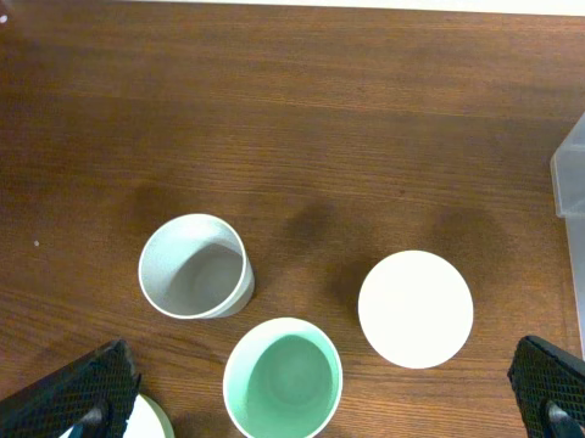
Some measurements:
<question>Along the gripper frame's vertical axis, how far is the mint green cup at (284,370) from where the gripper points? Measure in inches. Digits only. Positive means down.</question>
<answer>7.3</answer>
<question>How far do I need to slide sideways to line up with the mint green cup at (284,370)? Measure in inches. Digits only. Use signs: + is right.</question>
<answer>-1.4</answer>
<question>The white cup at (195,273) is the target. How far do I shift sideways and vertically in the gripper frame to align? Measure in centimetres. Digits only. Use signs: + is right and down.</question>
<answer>(-12.0, 13.0)</answer>
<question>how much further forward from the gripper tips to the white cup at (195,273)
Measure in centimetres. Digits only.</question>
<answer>23.1</answer>
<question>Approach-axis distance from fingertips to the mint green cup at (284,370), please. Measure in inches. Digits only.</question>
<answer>6.7</answer>
